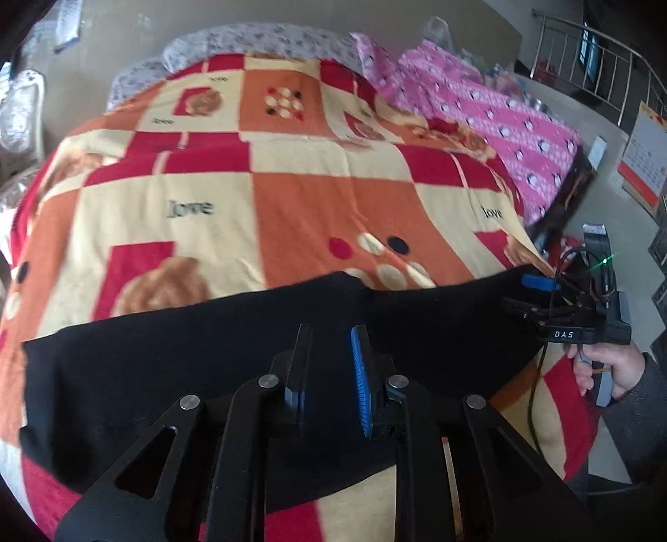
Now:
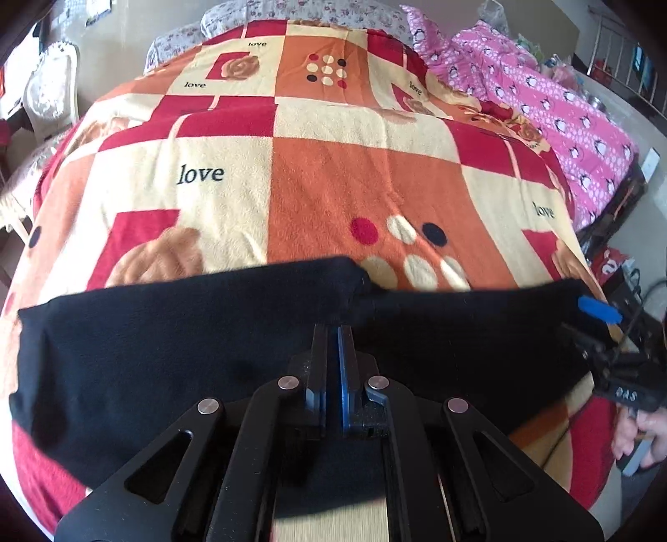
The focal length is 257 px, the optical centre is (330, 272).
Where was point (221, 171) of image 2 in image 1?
[209, 205]
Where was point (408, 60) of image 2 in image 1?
[358, 87]
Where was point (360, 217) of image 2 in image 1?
[335, 237]
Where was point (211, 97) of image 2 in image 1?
[180, 133]
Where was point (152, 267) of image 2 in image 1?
[160, 294]
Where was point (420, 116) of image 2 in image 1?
[375, 144]
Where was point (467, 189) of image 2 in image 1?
[422, 203]
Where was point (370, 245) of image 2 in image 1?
[347, 260]
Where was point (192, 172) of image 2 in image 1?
[181, 206]
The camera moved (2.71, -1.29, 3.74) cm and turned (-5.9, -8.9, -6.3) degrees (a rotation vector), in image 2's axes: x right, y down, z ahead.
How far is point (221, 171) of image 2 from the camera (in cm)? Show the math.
In image 1: (209, 205)
Lens distortion: too large to triangulate
Depth by eye ≈ 23.5 cm
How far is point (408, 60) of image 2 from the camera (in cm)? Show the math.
In image 1: (358, 87)
Lens distortion: too large to triangulate
Depth by eye ≈ 61.6 cm
